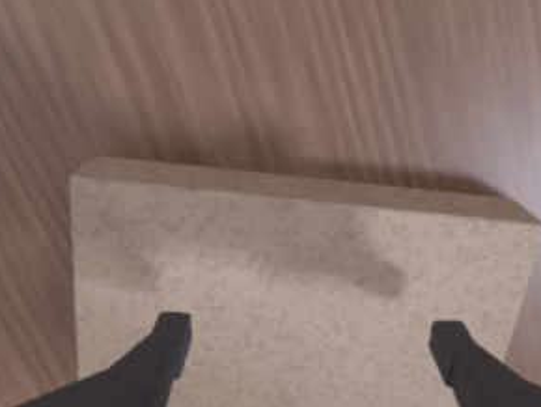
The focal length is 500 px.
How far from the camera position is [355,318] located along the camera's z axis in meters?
0.165

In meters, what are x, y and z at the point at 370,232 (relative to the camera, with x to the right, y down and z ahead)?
(0.031, 0.009, 0.155)

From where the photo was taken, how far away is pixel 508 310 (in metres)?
0.163

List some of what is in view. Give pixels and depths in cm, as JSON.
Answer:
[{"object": "box", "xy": [295, 288], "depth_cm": 16.2}]

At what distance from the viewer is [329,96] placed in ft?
0.543

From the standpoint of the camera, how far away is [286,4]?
156mm

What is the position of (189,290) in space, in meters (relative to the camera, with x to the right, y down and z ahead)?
(-0.026, 0.028, 0.163)

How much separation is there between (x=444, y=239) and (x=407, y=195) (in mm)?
21

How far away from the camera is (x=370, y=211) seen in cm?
15.2

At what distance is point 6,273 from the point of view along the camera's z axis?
19.2 cm

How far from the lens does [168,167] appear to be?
170 millimetres

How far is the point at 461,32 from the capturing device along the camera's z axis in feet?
0.516
